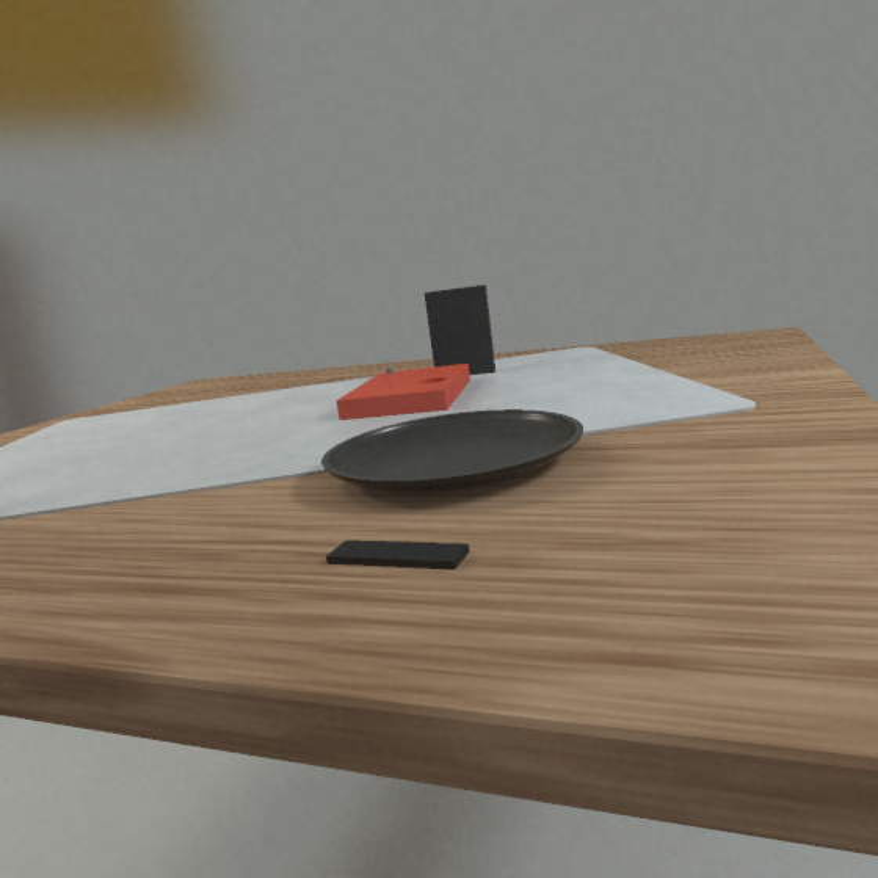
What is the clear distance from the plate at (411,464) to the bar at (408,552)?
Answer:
~5.0 cm
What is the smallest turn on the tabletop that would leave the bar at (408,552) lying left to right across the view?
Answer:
~22°
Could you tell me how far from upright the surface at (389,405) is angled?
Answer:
~0°
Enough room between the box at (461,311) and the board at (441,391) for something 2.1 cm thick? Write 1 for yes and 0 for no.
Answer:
1
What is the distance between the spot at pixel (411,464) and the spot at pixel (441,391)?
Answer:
~18.5 cm
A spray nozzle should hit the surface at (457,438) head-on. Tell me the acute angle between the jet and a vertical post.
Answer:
~2°
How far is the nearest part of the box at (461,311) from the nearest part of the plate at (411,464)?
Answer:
~28.3 cm
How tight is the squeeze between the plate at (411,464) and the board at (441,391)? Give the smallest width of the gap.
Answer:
~9.3 cm
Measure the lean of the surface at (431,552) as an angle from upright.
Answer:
~89°
